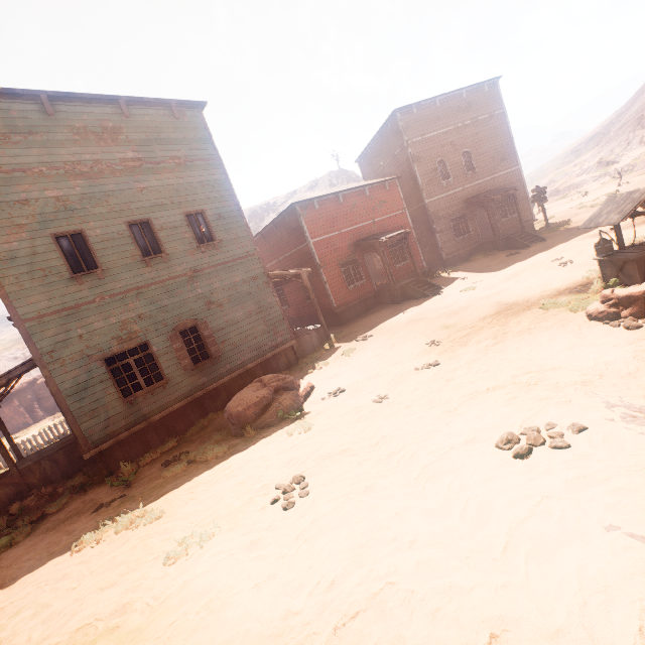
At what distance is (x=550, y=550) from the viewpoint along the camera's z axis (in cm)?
209

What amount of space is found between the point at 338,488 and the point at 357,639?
205cm

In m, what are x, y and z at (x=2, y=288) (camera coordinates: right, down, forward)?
(-8.43, -0.89, 8.49)

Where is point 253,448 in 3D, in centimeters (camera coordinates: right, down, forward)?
(-151, 276, 704)

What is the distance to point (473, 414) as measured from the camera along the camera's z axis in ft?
15.7

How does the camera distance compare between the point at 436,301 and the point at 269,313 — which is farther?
the point at 436,301

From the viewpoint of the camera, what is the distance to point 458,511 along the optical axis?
2.80 meters

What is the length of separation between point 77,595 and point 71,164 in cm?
1108

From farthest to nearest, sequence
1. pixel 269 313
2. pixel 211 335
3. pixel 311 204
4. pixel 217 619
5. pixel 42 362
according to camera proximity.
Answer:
pixel 311 204 → pixel 269 313 → pixel 211 335 → pixel 42 362 → pixel 217 619

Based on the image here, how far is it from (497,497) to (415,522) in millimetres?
743

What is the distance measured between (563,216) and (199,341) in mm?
31459

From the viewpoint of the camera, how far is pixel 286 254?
781 inches

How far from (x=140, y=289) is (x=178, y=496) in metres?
7.20

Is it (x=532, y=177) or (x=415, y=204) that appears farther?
(x=532, y=177)

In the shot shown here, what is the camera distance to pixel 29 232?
9008 mm

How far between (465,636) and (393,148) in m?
25.8

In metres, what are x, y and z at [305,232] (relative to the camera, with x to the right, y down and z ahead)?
(-0.89, -4.84, 17.30)

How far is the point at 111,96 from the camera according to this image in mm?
10547

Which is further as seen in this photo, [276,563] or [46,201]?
[46,201]

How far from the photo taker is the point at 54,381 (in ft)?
29.3

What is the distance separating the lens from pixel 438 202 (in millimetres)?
22156

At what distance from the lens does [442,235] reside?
22438 millimetres

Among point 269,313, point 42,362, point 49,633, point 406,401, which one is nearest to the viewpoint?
point 49,633
